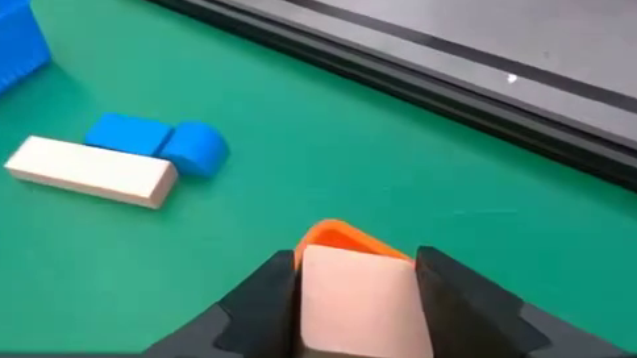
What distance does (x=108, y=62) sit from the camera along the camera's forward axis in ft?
1.201

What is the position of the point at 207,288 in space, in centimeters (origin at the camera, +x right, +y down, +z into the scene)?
(-5.9, 5.9, 22.4)

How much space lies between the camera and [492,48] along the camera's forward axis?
1.579m

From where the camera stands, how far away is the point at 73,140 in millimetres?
310

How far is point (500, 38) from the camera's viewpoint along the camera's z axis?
1.606 metres

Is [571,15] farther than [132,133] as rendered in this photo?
Yes

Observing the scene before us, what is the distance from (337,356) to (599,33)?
187.6 cm

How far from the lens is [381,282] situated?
0.097 m

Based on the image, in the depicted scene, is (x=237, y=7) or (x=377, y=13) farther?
(x=377, y=13)

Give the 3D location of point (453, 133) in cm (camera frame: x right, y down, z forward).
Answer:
(8.5, -2.8, 27.0)

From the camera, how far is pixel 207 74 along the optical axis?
0.339 m

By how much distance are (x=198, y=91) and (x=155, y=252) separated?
13.9 cm

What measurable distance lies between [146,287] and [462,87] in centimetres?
22.5

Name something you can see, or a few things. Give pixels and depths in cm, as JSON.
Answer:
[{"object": "cream-tan block", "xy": [361, 312], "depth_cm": 9.0}]

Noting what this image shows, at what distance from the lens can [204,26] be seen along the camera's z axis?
15.08 inches

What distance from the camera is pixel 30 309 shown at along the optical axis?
0.227 metres

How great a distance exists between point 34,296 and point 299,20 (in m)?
1.748

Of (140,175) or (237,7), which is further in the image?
(237,7)
